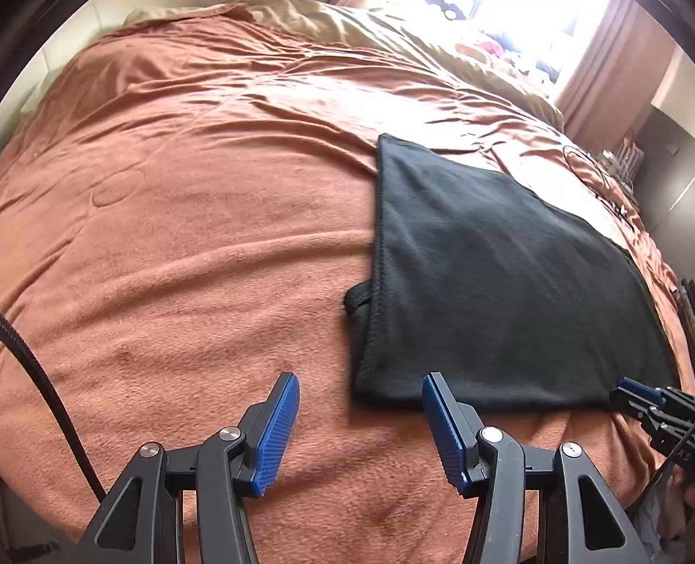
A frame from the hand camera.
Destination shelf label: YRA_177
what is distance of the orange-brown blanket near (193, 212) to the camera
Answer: 0.158m
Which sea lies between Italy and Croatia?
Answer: The Adriatic Sea
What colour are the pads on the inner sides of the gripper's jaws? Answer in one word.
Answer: Blue
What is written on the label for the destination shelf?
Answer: The destination shelf label reads YRA_177.
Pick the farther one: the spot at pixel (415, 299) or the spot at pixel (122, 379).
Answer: the spot at pixel (415, 299)
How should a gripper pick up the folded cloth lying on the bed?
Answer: Pinch an edge and lift gently
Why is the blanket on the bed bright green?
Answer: The blanket isn't green; it is an orange-brown colour.
